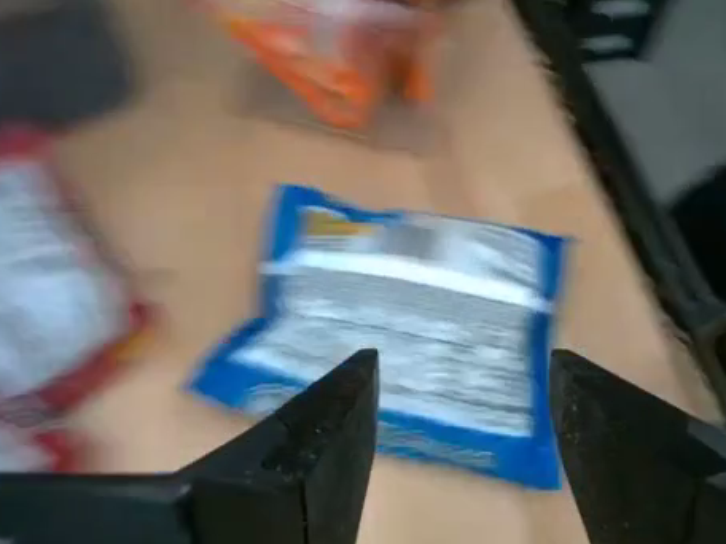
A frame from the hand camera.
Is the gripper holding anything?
No, the gripper's jaws are open and don't appear to be holding anything.

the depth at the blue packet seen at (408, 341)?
21.3 cm.

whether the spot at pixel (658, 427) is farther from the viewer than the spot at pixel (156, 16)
No.

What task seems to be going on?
Picking up a packet.

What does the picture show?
A blurry view of an open black gripper over a light brown surface, with a blue and silver packet in front of it, red and silver packets to the left and an orange item in clear wrapping at the top.

